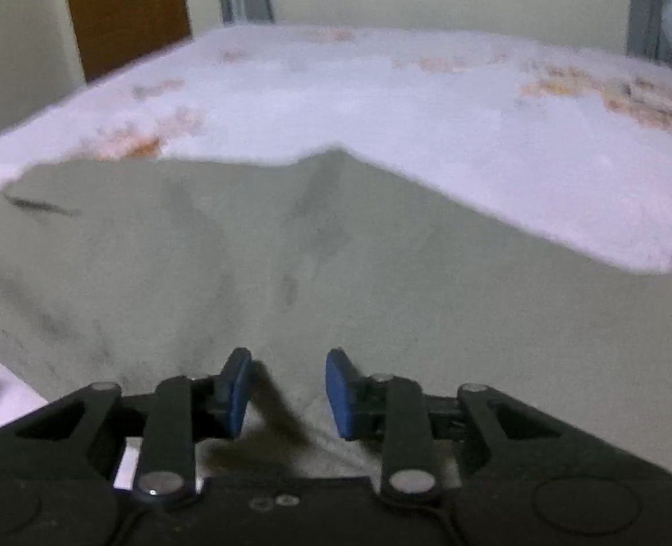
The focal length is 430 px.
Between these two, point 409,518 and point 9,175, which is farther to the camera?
point 9,175

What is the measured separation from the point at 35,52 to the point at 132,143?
7.260 feet

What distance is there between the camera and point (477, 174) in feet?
1.103

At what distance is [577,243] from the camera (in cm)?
25.4

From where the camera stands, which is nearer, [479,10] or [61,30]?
[479,10]

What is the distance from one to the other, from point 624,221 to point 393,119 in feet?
0.879

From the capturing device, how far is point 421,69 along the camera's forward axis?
636 mm

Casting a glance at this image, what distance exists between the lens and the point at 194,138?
448 mm

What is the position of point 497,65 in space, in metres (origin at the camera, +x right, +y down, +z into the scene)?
(0.298, -0.368, 0.665)

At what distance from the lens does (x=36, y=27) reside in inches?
66.44

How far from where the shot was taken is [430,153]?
371 mm

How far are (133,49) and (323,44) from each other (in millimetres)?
1590

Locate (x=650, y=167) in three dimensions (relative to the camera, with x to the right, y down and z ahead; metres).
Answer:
(0.332, -0.106, 0.348)

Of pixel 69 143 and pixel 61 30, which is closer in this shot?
pixel 69 143

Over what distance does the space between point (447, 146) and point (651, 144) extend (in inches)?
11.09

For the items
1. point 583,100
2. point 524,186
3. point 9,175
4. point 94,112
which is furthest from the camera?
point 94,112

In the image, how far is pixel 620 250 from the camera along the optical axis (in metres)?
0.247

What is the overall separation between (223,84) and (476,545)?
2.355 ft

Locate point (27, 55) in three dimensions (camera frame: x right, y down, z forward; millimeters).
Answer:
(-1691, -1224, 1693)

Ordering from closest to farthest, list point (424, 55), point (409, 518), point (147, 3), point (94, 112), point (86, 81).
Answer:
point (409, 518), point (94, 112), point (424, 55), point (147, 3), point (86, 81)

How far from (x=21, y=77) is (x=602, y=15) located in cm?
284.1

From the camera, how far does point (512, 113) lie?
457 mm

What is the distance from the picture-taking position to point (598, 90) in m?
0.568
